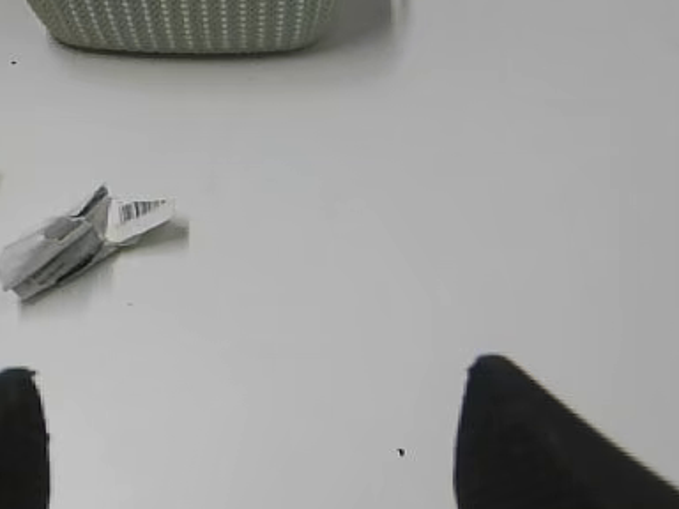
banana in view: No
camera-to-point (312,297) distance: 40.5 centimetres
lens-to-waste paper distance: 38.9 centimetres
